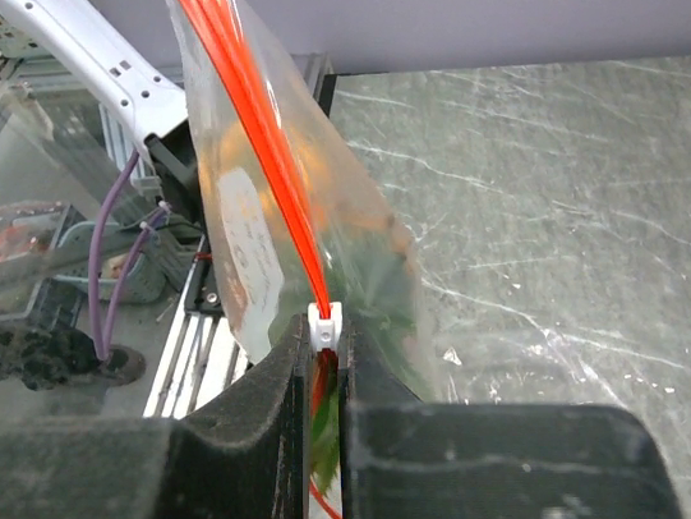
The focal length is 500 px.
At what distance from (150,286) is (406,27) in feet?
3.539

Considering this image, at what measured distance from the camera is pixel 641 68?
574 mm

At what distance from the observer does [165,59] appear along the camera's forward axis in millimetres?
725

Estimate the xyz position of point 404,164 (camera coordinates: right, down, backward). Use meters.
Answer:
(0.066, -0.106, -0.561)

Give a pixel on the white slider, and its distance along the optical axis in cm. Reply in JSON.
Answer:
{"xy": [322, 322], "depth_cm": 13.7}

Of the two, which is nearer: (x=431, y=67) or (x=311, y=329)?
(x=311, y=329)

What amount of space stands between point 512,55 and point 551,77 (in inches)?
2.74

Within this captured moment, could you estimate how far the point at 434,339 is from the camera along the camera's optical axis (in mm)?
443

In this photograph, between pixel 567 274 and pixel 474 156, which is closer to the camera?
pixel 567 274

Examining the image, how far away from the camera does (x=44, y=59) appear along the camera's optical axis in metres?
0.819

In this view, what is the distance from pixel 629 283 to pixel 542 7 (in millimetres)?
347

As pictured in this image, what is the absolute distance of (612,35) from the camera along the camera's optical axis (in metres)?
0.599

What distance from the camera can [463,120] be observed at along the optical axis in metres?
0.580

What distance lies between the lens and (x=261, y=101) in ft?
0.442

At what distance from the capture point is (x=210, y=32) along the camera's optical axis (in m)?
0.129

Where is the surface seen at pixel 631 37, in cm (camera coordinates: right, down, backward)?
(34.5, -26.7, -59.9)

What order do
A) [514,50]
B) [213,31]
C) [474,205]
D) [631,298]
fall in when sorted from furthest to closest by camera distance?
[514,50], [474,205], [631,298], [213,31]

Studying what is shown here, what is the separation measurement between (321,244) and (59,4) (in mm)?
411
